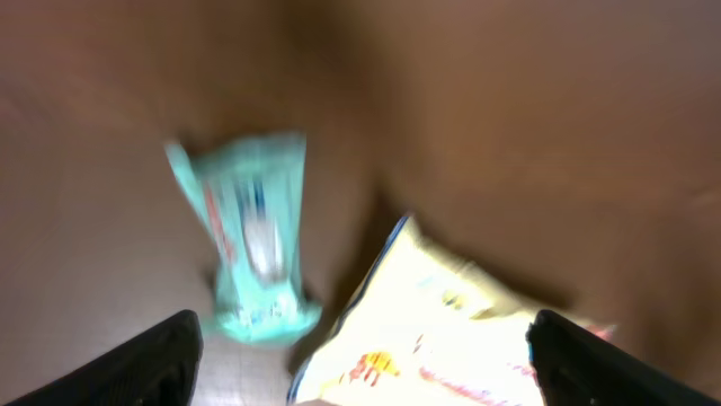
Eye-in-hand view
From the tips of the fingers, how far forward along the approach axis is the green packet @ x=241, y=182? I need it in meters.
0.119 metres
Could you tell me how far to the left or right the green packet is from the fingers? I need it in meters.
Left: 0.068 metres
